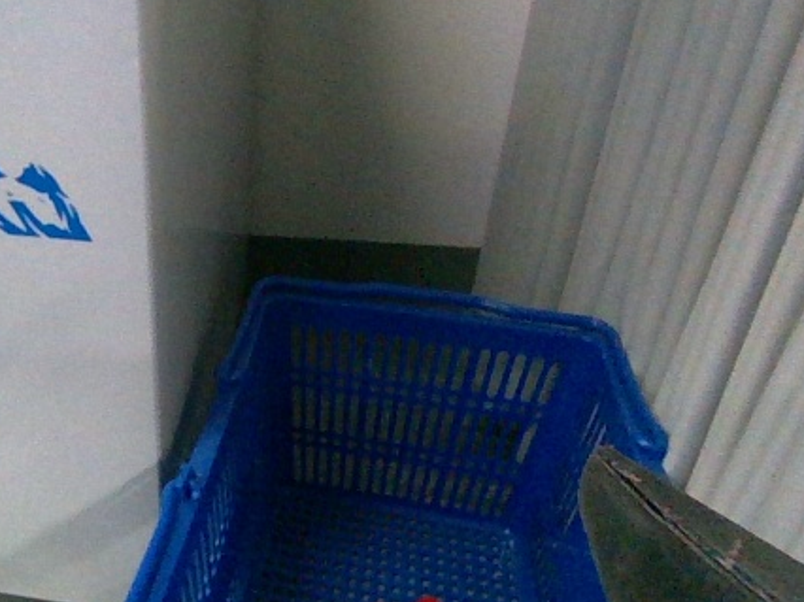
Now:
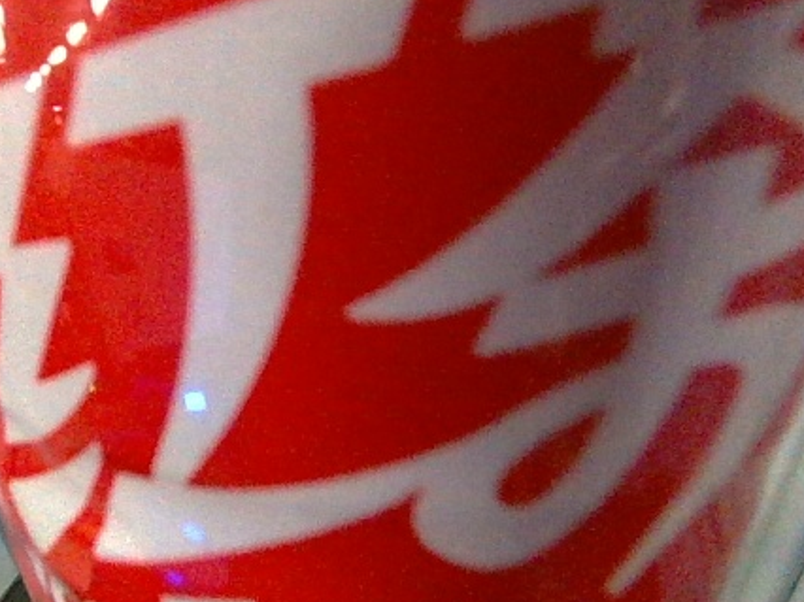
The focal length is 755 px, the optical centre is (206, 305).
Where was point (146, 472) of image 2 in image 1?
moved
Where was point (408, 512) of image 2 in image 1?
moved
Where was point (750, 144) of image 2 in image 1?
out of view
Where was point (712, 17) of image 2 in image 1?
out of view
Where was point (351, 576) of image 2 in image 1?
out of view
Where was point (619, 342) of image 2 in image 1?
out of view
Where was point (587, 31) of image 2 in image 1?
out of view
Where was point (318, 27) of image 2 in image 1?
out of view
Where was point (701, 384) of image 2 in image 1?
out of view
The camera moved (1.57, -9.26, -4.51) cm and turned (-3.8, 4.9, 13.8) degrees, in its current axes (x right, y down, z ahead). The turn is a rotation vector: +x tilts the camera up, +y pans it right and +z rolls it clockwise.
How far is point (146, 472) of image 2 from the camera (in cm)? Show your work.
Same point in image 1: it moved, so can't triangulate
Depth: about 5.7 cm
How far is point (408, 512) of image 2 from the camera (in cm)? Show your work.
Same point in image 1: it moved, so can't triangulate
Depth: about 5.5 cm
